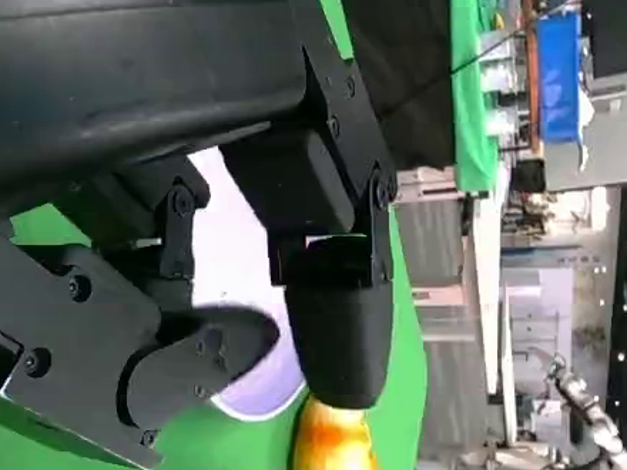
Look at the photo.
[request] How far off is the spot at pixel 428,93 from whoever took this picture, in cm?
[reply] The spot at pixel 428,93 sits about 106.9 cm away.
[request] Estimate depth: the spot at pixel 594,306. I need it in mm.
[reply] Somewhere near 5149 mm.
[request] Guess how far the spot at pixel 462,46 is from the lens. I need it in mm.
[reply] The depth is 1008 mm.
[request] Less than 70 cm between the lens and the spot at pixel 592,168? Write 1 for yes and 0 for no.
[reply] 0
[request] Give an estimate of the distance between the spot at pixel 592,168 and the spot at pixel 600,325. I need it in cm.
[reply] Best guess: 433.1 cm.
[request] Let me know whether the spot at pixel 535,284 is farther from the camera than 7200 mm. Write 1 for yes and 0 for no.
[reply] 0
